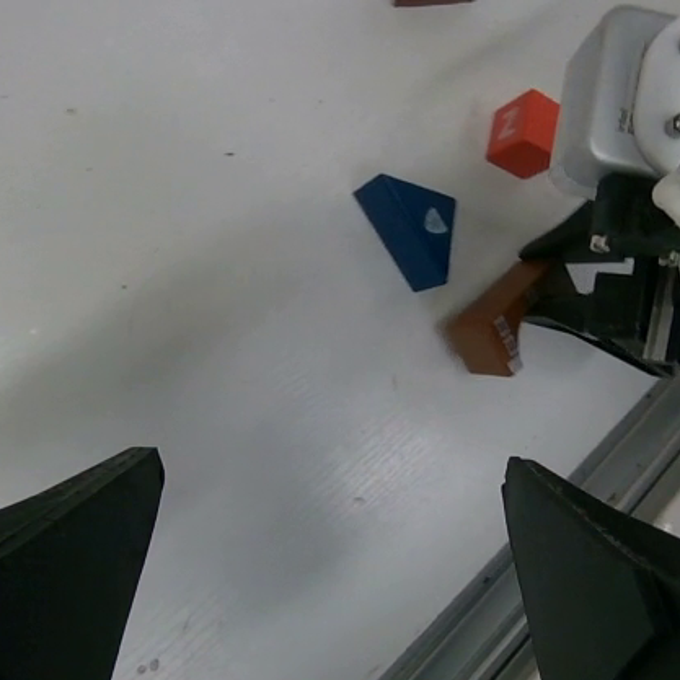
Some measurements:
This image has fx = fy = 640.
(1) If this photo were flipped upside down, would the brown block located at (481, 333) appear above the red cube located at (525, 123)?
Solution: Yes
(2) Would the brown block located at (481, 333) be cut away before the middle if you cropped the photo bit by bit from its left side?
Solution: No
